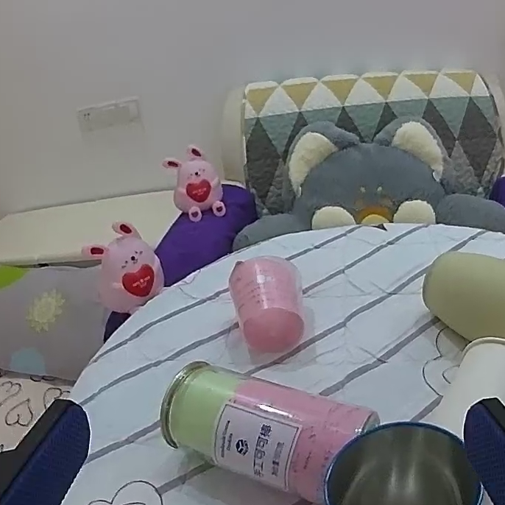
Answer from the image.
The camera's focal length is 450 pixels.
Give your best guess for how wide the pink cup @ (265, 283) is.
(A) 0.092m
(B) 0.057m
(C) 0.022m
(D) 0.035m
B
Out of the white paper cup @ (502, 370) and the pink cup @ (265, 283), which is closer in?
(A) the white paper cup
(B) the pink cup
A
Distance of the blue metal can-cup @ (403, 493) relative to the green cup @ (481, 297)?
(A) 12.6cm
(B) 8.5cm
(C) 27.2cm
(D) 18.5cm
D
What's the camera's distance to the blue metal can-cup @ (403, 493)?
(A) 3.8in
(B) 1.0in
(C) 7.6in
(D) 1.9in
C
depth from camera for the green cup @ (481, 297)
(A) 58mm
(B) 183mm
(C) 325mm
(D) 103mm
C
